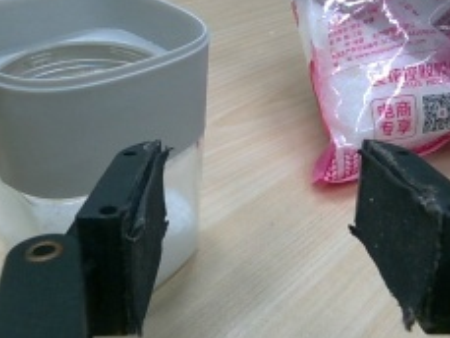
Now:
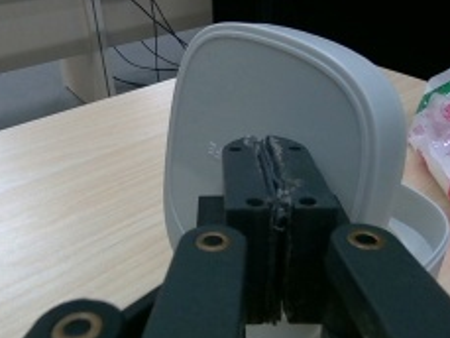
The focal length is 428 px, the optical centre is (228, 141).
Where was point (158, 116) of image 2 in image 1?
hidden
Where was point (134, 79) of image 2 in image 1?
hidden
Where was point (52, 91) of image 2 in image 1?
out of view
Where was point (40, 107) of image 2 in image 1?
out of view
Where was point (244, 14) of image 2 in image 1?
out of view
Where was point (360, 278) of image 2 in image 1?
on the gripper
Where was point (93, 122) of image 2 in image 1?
out of view
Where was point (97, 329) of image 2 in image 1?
on the gripper
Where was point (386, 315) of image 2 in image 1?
on the gripper
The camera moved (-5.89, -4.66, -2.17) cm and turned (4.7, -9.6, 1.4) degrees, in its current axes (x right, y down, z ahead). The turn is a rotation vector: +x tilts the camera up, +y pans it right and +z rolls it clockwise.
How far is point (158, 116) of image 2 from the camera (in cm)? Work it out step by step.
Same point in image 1: hidden, so can't triangulate
Depth ≈ 46.5 cm
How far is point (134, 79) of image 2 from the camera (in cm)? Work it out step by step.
Same point in image 1: hidden, so can't triangulate
Depth ≈ 193.6 cm
